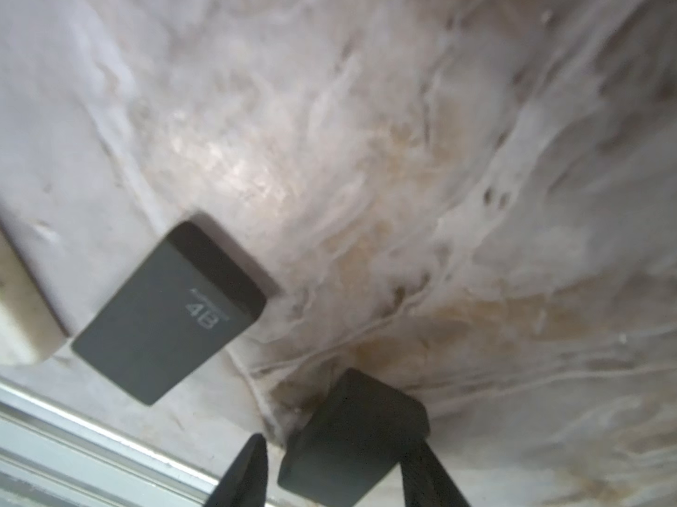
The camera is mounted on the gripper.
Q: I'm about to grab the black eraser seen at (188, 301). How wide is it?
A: 0.9 in
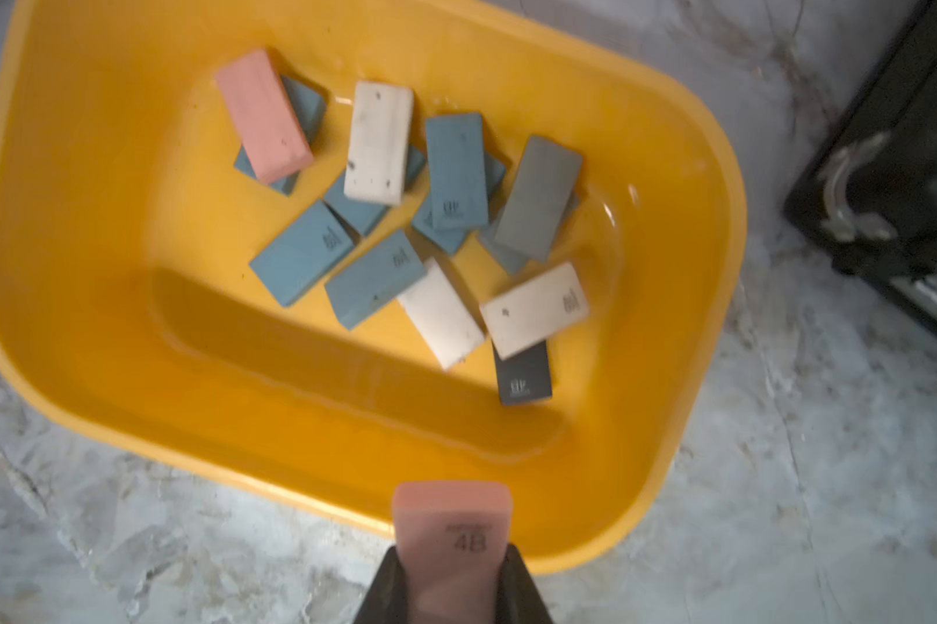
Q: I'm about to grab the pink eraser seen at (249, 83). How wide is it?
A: 1.0 in
